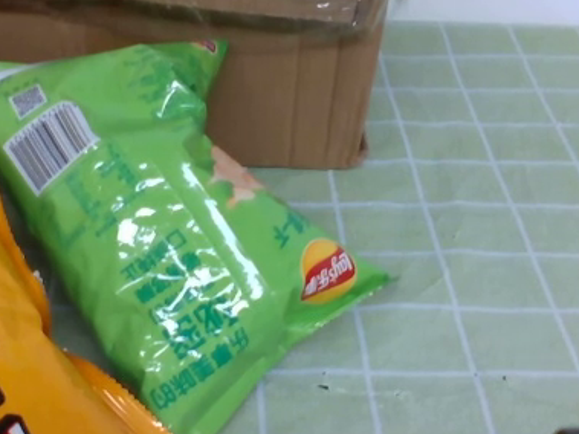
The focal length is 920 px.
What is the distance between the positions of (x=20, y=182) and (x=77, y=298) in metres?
0.055

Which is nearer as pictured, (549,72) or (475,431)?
(475,431)

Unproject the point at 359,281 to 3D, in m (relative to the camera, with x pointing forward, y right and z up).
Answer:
(0.404, 0.031, -0.029)

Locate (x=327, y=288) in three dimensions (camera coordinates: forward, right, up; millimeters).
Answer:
(391, 16, -30)

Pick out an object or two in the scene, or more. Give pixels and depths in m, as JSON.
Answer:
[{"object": "green bag", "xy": [158, 228], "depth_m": 0.364}]

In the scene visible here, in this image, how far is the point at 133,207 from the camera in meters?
0.366

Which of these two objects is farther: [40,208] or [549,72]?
[549,72]

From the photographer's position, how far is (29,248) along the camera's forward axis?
405mm

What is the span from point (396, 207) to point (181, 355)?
183 millimetres

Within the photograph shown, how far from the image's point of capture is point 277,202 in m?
0.389

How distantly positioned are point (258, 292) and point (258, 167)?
15.9 cm

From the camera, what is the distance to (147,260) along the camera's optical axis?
0.361 m

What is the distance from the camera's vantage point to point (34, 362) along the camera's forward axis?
31.2cm

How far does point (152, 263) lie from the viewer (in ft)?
1.184

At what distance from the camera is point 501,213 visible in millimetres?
502

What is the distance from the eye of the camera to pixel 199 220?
368 mm

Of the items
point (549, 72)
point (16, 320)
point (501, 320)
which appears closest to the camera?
point (16, 320)

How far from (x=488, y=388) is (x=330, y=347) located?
7.0 centimetres
